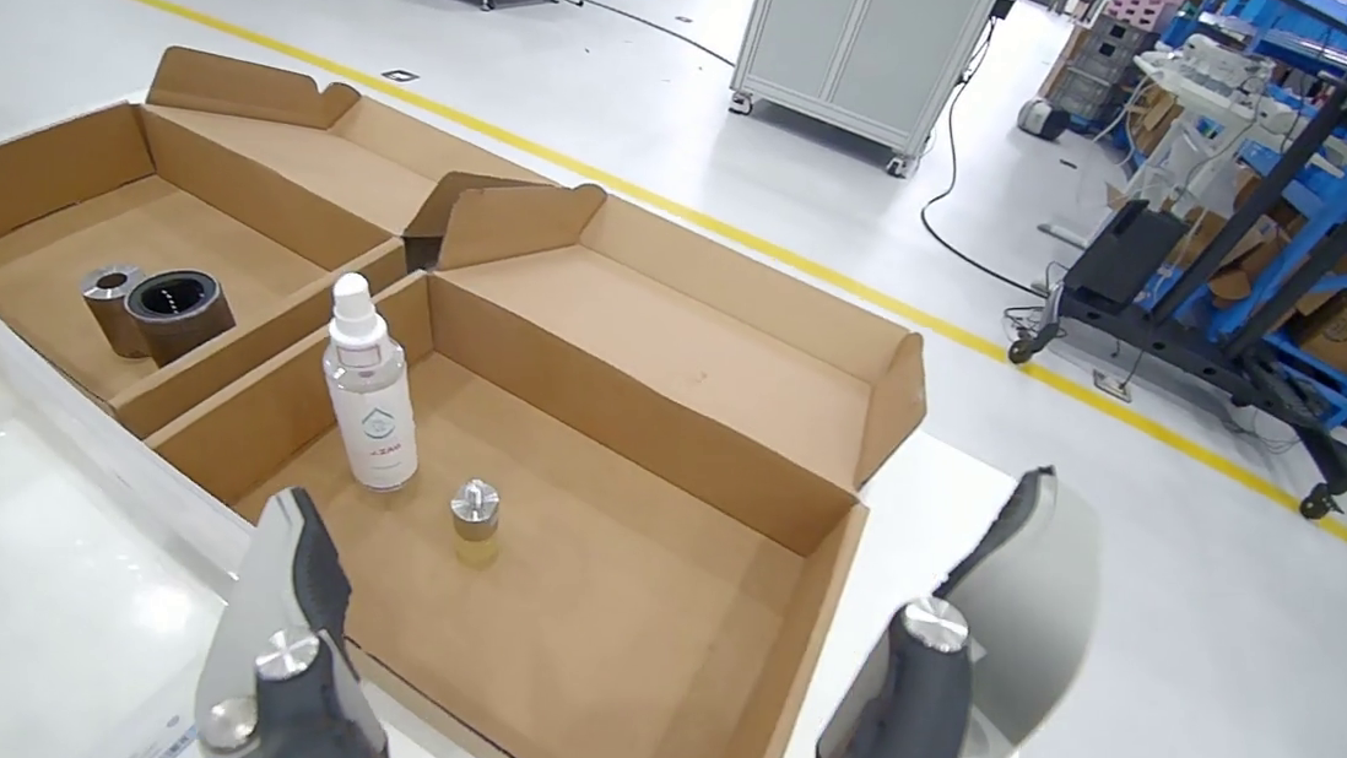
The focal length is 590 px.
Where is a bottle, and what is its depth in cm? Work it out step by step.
Position in the image: (369, 404)
Edge pixels: (328, 390), (407, 375)
Span in the image = √((407 - 328)² + (390 - 375)²) = 80 px
True span ≈ 3.9 cm
Depth = focal length × true span / span in the image = 590 × 3.9 / 80 = 28.8 cm
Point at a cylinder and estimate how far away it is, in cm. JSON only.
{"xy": [107, 307], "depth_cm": 35.7}
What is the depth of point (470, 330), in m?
0.411
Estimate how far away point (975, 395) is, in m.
1.529
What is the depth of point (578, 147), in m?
2.023
